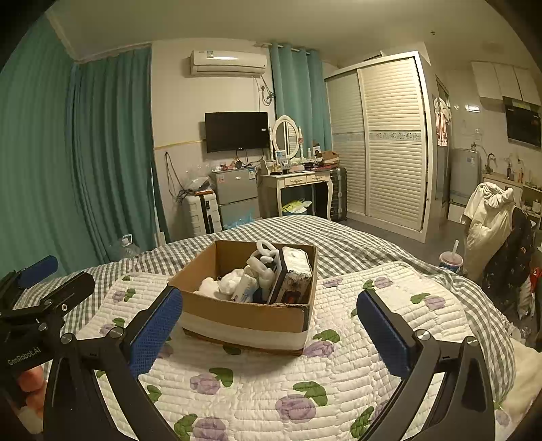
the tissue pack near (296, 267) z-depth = 0.31 m
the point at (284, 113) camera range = 2.20 m
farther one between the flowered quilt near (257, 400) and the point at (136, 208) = the point at (136, 208)
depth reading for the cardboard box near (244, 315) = 0.25 m
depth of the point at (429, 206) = 1.61 m
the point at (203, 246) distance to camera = 0.59 m
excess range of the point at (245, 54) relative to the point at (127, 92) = 0.29 m
